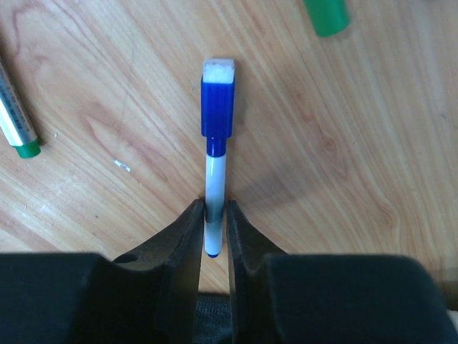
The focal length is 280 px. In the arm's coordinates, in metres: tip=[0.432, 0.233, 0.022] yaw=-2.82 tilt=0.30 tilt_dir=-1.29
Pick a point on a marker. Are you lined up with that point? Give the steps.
Marker: pixel (218, 78)
Where the gripper would land: (214, 206)
Offset right in the image ≈ 0.003 m
Offset up in the image ≈ 0.071 m
Image right, in the arm's axes = (cos(yaw), sin(yaw)) = (cos(-2.82), sin(-2.82)) = (-0.949, -0.316)
Image up, in the arm's axes = (-sin(yaw), cos(yaw)) = (0.316, -0.949)
Move = offset right × image right + offset up × image up = 0.003 × (-0.949, -0.316) + 0.071 × (0.316, -0.949) = (0.020, -0.068) m
Goal = tip + move = (0.432, 0.233) + (0.020, -0.068) = (0.452, 0.165) m
Distance to move = √(0.020² + (-0.068)²) = 0.071 m
Lined up (within 0.02 m)? 0.071 ≥ 0.02, so no
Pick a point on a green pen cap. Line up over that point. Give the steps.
Green pen cap: pixel (31, 150)
Where the gripper would land: (214, 206)
Offset right in the image ≈ -0.081 m
Offset up in the image ≈ 0.038 m
Image right, in the arm's axes = (cos(yaw), sin(yaw)) = (cos(-2.82), sin(-2.82)) = (-0.949, -0.316)
Image up, in the arm's axes = (-sin(yaw), cos(yaw)) = (0.316, -0.949)
Move = offset right × image right + offset up × image up = -0.081 × (-0.949, -0.316) + 0.038 × (0.316, -0.949) = (0.089, -0.010) m
Goal = tip + move = (0.432, 0.233) + (0.089, -0.010) = (0.521, 0.223) m
Distance to move = √(0.089² + (-0.010)²) = 0.090 m
Already lined up (within 0.02 m)? 0.090 ≥ 0.02, so no
